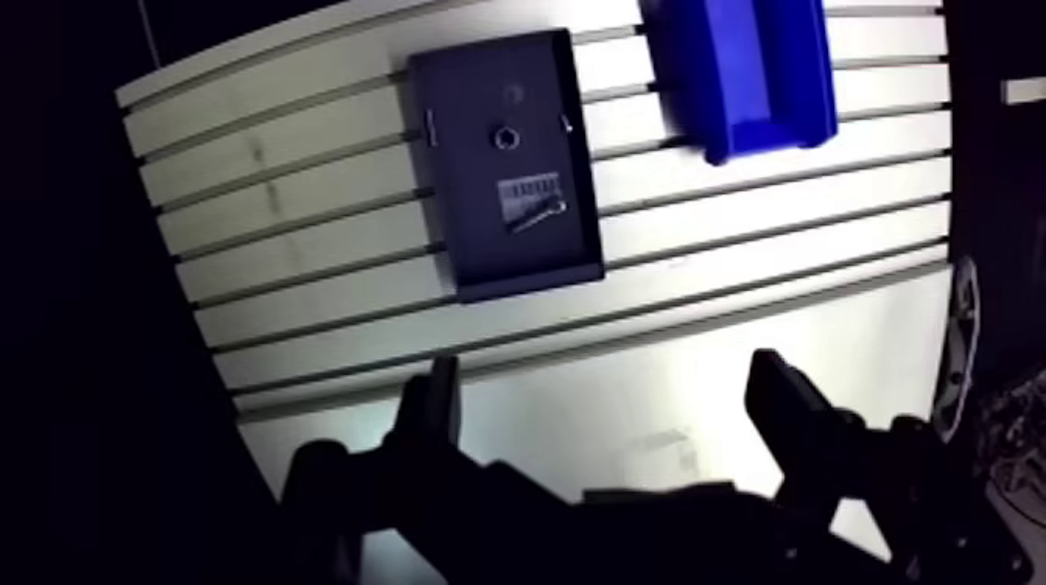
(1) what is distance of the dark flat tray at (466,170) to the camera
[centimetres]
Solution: 48.1 centimetres
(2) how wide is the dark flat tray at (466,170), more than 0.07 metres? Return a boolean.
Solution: true
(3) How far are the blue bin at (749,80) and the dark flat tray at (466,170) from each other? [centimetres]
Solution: 25.8 centimetres
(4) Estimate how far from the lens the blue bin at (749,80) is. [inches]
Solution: 18.1 inches
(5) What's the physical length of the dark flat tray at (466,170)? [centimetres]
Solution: 21.0 centimetres
